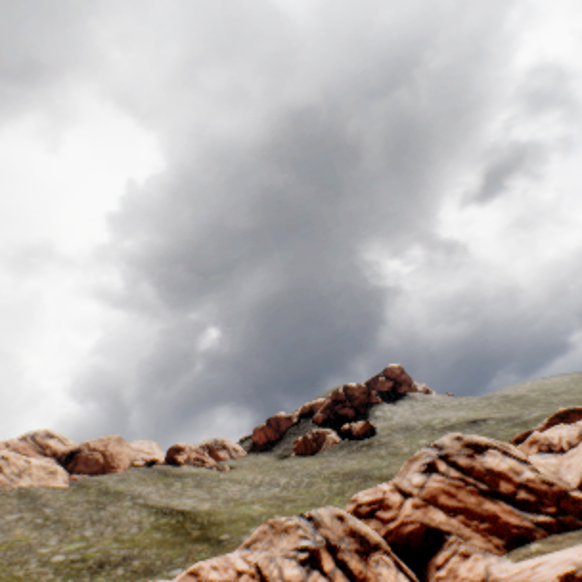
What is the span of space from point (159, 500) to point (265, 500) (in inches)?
504

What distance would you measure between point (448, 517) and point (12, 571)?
37.5 metres

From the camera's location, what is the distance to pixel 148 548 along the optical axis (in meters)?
55.5

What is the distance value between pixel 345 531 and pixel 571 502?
16.1 m

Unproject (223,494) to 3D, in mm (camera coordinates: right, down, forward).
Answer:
(-7542, 23133, 71203)

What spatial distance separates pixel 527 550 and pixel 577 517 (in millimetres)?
4583

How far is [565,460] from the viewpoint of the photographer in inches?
1977

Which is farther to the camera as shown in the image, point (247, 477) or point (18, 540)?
point (247, 477)

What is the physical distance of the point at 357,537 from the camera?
35.7 metres

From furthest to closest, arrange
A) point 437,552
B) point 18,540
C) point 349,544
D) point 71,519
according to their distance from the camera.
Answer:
point 71,519 → point 18,540 → point 437,552 → point 349,544

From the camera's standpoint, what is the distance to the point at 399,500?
43.3 m

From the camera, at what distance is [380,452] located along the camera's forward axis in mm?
79576

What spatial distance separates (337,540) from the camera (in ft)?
115

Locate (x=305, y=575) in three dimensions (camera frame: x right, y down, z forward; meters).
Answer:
(0.78, 13.84, 30.60)

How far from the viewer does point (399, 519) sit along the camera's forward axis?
41.4m

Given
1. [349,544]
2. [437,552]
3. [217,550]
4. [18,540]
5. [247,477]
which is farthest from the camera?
[247,477]

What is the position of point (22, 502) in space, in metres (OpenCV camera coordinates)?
(-31.27, 24.67, 74.01)

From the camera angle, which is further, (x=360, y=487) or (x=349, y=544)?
(x=360, y=487)

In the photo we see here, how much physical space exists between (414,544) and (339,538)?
681 centimetres

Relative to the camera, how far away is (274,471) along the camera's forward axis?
81.2 metres

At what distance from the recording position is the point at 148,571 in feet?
165

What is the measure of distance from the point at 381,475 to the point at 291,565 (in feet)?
127
